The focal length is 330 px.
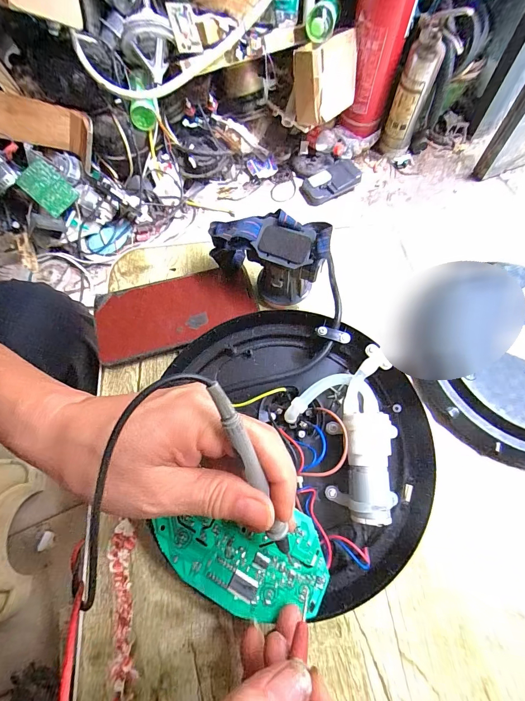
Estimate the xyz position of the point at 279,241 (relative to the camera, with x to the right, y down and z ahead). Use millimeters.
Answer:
(15, -97, 296)

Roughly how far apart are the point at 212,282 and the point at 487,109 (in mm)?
1234

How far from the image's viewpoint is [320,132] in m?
1.03

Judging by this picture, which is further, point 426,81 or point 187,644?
point 426,81

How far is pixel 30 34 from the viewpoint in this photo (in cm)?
78.2

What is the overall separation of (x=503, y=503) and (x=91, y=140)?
1158 millimetres

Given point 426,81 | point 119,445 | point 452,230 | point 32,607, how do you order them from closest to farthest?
1. point 119,445
2. point 32,607
3. point 426,81
4. point 452,230

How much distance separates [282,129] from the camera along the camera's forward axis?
40.12 inches

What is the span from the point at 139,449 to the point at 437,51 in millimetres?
1208

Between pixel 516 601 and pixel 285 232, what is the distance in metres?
0.35

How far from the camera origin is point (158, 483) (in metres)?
0.17

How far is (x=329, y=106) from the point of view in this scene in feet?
3.59

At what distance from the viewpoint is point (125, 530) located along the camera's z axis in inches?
10.74

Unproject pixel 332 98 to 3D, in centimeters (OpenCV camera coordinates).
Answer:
(22.3, -80.6, 106.8)

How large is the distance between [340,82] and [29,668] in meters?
1.59

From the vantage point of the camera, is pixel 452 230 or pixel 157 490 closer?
pixel 157 490

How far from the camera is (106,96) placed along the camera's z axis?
2.809 feet

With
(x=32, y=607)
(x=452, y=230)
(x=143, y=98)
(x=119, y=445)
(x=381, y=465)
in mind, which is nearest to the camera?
(x=119, y=445)

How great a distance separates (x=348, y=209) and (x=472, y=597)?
1062 mm

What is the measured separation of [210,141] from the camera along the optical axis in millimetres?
1001

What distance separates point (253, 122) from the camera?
100.1cm

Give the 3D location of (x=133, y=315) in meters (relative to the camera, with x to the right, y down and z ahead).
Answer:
(-0.132, -0.036, 0.341)

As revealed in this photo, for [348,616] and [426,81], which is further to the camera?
[426,81]
